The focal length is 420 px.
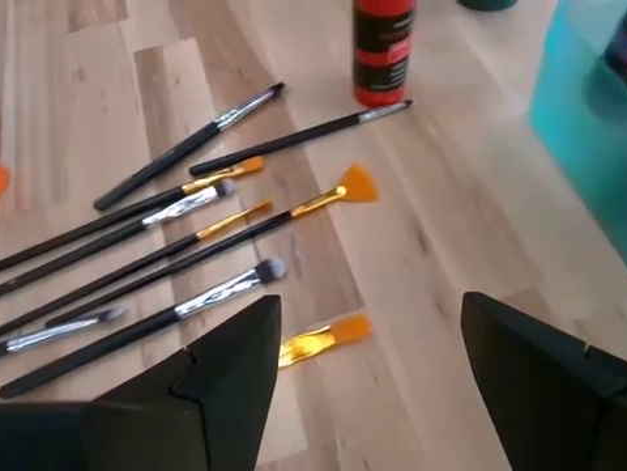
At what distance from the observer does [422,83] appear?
270mm

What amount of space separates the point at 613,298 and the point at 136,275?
0.772ft

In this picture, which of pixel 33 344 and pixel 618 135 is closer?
pixel 618 135

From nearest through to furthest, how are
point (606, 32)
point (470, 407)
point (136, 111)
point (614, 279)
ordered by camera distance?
point (470, 407) → point (614, 279) → point (606, 32) → point (136, 111)

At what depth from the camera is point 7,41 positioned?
32.1 centimetres

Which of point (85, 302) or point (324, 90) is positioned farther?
point (324, 90)

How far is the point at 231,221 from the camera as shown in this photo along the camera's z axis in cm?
22.8

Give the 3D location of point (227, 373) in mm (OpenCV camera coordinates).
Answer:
(-13, 22, 68)

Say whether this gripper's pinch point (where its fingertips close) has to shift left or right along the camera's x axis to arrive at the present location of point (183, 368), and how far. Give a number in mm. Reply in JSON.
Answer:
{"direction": "left", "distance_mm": 37}

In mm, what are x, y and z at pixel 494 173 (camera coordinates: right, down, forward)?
(102, -35, 232)

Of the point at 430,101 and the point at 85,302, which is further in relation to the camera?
the point at 430,101

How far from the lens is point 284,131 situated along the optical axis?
0.850 feet

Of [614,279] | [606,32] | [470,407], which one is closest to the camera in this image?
[470,407]

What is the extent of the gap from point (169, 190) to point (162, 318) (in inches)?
2.91

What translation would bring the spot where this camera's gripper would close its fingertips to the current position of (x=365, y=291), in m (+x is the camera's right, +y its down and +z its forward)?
(0.008, 0.008, 0.097)

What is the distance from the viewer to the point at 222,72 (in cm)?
28.8

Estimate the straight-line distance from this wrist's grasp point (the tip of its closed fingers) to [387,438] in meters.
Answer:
0.094

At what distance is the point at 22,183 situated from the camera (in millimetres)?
255

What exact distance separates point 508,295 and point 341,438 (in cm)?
10.2

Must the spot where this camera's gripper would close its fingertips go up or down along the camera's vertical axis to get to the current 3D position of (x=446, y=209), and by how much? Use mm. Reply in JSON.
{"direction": "up", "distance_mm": 32}

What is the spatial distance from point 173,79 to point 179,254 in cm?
13.4

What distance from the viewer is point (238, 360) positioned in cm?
7.3

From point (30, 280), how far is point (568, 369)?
24.2 cm

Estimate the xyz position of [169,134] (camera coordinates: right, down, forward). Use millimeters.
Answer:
(-88, -62, 265)

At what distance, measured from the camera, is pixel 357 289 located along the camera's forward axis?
0.206 meters

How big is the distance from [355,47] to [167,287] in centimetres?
16.3

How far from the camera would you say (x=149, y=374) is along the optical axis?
6.6 centimetres
